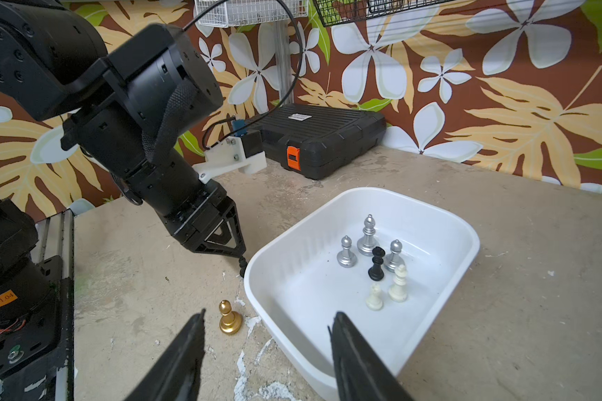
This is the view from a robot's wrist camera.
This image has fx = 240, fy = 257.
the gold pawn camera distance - 27cm
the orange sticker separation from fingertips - 40cm
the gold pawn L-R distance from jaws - left 4cm
